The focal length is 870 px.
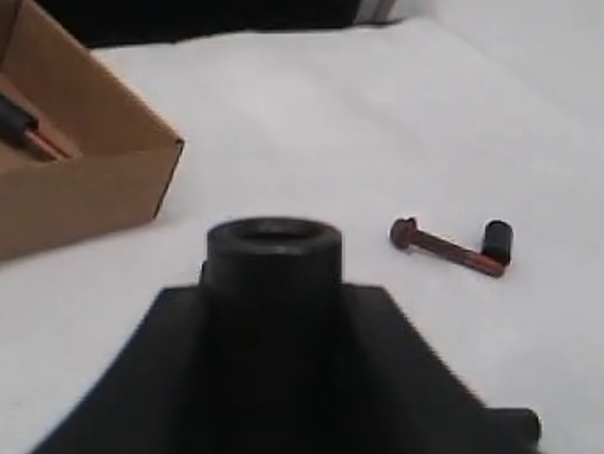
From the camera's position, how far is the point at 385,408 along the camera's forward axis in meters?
0.088

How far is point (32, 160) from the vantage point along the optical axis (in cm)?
45.8

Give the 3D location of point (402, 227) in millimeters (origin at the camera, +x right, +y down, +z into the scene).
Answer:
(60, 0, 531)

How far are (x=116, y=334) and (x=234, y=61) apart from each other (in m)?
0.331

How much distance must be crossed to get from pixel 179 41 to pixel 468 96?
287mm

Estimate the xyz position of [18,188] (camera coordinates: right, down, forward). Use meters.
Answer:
(-0.121, -0.016, 0.370)

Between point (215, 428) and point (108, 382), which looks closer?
point (108, 382)

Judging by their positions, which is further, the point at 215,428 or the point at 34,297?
the point at 34,297

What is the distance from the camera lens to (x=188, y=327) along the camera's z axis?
103mm

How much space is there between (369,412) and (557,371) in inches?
16.85

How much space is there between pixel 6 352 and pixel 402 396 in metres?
0.297

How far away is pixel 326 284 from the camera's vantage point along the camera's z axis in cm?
11.2

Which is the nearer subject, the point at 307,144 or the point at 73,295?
the point at 73,295

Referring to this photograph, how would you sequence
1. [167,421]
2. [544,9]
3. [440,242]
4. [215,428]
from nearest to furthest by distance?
[167,421] → [215,428] → [440,242] → [544,9]

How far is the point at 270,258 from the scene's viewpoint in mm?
108

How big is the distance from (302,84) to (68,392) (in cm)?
38.3

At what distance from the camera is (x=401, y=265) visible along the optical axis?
0.523 metres

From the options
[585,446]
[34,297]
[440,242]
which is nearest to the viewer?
[34,297]

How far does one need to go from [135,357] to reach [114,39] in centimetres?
59.8

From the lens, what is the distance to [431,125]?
2.338ft

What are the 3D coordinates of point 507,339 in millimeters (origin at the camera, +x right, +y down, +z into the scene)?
(113, 61, 504)

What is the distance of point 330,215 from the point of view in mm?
538

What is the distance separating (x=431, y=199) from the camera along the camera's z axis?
23.87 inches
